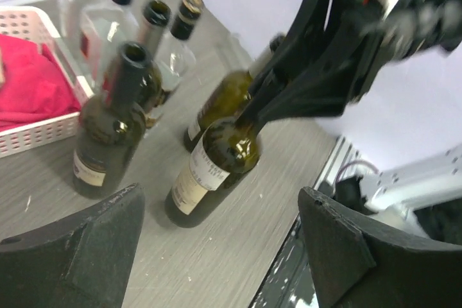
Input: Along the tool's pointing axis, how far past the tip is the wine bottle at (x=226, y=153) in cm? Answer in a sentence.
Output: It's 12.1 centimeters.
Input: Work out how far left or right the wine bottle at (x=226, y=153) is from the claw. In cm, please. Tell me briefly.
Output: Should be 0.4 centimeters right.
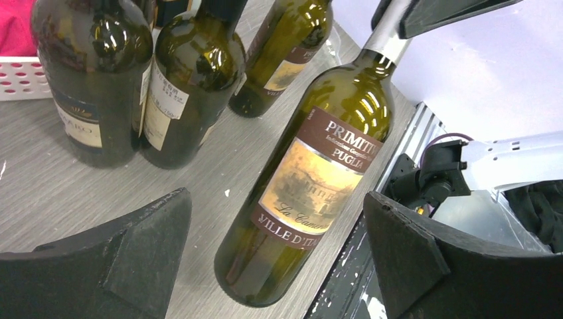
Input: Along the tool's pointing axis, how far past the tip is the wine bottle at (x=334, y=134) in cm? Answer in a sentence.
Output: It's 5.6 centimeters.
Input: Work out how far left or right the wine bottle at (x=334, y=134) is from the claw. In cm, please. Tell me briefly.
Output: Should be 3.9 centimeters right.
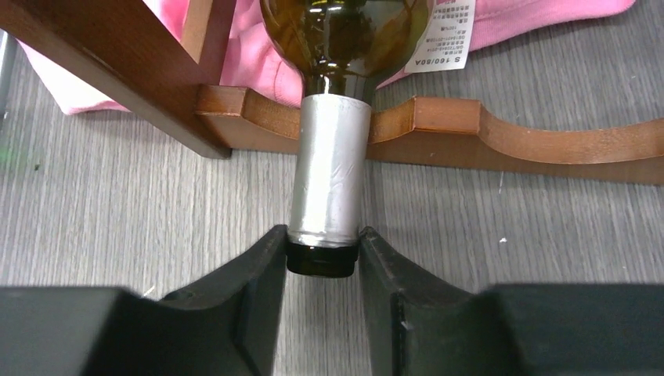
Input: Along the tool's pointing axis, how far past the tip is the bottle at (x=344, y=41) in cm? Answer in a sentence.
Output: It's 4.1 centimeters.
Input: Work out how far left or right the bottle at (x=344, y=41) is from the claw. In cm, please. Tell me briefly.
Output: Should be 0.9 centimeters right.
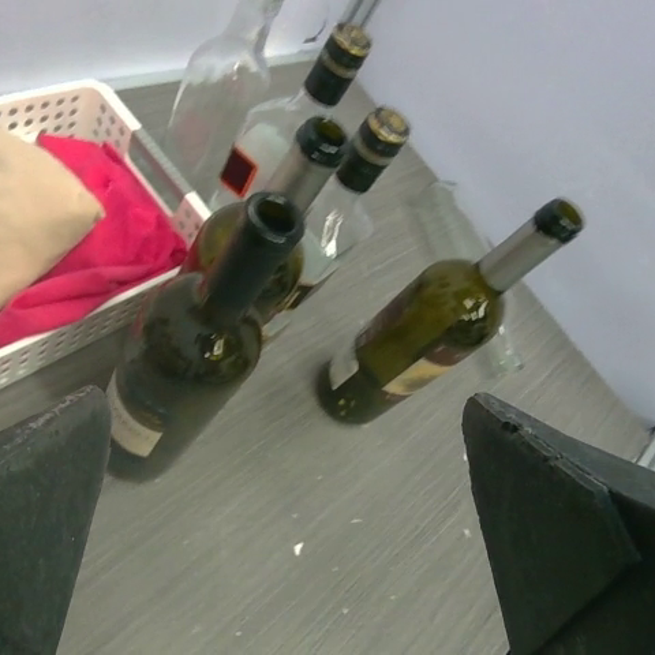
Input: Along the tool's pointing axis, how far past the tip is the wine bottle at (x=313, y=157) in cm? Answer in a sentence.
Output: It's 18.1 centimeters.
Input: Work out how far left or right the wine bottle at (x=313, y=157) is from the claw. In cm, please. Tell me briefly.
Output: Should be 1.2 centimeters right.
